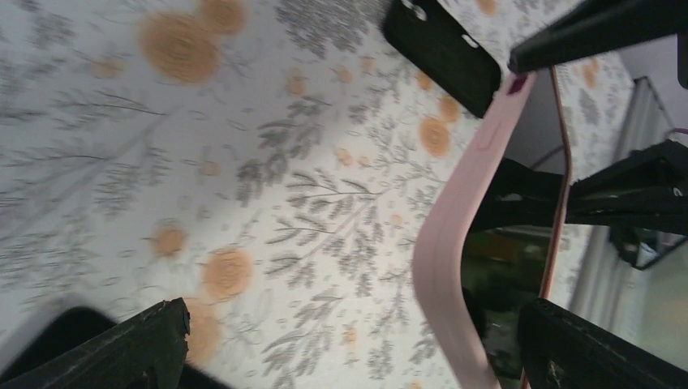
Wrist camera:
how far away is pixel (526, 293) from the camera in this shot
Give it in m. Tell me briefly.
0.112 m or so.
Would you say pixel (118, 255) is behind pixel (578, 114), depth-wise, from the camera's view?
No.
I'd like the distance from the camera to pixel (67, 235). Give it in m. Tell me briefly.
That's 0.173 m.
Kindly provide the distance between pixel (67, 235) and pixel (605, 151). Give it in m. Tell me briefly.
The distance is about 0.650 m.
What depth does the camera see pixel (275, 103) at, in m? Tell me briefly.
Roughly 0.247 m from the viewpoint.
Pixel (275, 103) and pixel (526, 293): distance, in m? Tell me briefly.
0.197 m
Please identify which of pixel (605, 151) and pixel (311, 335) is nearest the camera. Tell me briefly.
It looks like pixel (311, 335) is nearer.
